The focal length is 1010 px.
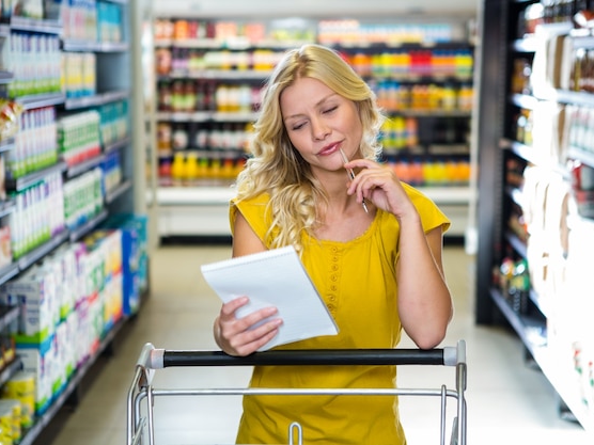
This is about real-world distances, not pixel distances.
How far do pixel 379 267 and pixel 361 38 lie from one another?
7.52 meters

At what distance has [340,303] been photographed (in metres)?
2.24

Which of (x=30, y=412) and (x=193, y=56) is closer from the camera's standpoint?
(x=30, y=412)

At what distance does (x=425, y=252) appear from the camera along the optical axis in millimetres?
2122

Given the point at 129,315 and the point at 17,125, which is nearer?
the point at 17,125

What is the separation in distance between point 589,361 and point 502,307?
79.0 inches

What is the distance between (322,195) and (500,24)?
14.2 feet

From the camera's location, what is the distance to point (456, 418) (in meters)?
1.94

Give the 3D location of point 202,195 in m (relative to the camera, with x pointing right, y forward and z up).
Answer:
(-0.89, 9.48, 0.25)

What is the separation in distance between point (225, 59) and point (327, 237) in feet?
24.7

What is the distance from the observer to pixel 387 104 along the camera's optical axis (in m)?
9.60

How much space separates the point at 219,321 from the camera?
2049mm

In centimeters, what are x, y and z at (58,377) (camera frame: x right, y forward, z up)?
(-108, 455, -70)

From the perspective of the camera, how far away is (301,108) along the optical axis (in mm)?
2158

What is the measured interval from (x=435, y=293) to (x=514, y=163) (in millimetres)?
4432

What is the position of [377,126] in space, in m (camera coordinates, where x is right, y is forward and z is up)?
(0.19, 2.34, 0.22)

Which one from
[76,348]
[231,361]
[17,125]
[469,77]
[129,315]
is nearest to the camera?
[231,361]

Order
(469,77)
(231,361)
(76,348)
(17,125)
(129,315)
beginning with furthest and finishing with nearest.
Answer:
1. (469,77)
2. (129,315)
3. (76,348)
4. (17,125)
5. (231,361)

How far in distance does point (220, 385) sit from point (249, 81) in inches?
202

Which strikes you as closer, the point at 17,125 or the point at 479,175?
the point at 17,125

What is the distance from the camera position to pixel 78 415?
4849mm

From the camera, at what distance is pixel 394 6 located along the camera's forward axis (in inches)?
363

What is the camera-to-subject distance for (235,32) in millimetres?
9619
